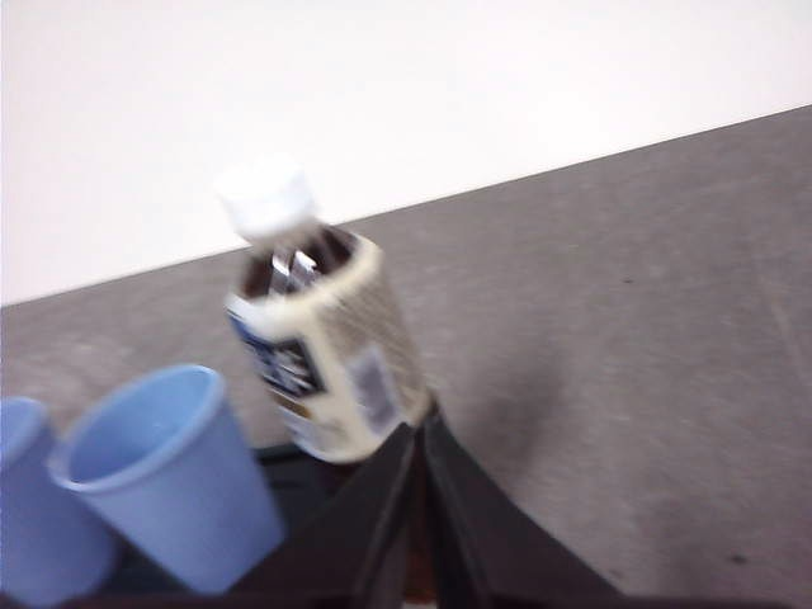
how far to the bottle from the fingertips
A. 9.4cm
B. 19.6cm
C. 4.5cm
Answer: A
